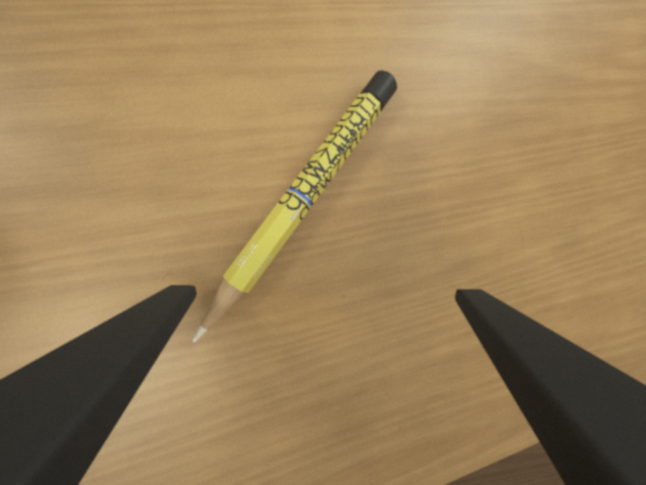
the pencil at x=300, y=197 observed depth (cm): 9.9
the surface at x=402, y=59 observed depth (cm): 11.8
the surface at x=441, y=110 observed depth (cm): 12.2
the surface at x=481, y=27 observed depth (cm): 12.6
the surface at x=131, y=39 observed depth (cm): 9.5
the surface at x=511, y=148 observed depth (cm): 13.1
